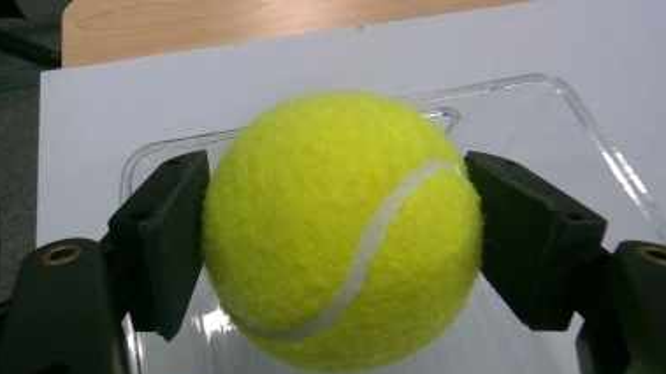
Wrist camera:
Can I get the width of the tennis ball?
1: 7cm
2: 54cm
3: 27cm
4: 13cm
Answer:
1
